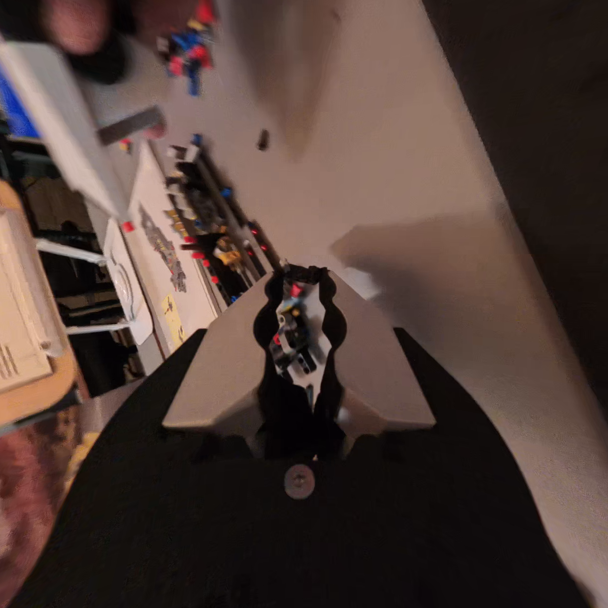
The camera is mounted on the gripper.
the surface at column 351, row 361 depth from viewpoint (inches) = 3.2
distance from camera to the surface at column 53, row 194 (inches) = 117.6
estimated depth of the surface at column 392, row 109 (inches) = 4.8
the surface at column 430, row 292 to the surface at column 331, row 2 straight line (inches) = 6.1
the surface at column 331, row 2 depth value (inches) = 5.1
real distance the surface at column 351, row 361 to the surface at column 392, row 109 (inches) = 4.7
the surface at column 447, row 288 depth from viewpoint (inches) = 4.8
